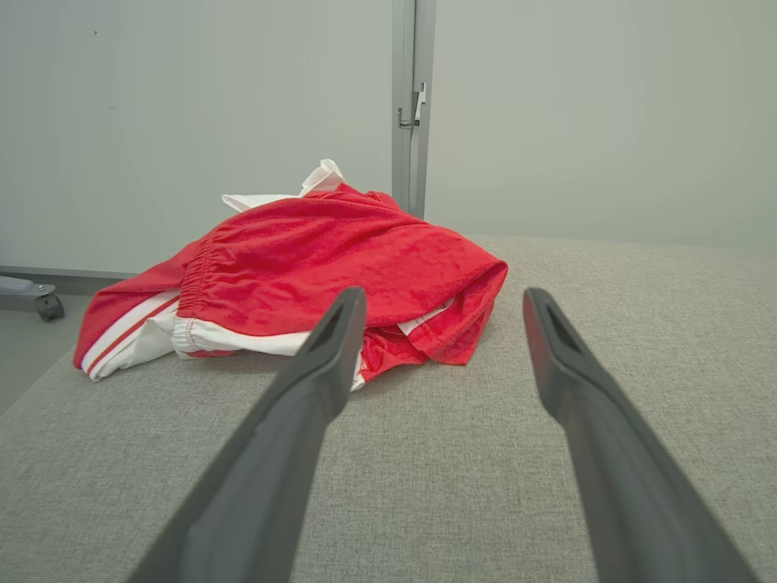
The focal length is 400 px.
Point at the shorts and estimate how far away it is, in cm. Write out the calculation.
Location: (334, 250)
Opposite edges: (150, 268), (503, 281)
Span in pixels = √((503 − 150)² + (281 − 268)²) = 353 px
Real span ≈ 25.7 cm
Depth = focal length × real span ÷ span in pixels = 400 × 25.7 ÷ 353 = 29.1 cm
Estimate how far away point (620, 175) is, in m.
0.718
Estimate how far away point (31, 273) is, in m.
0.833
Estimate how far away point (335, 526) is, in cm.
18.2
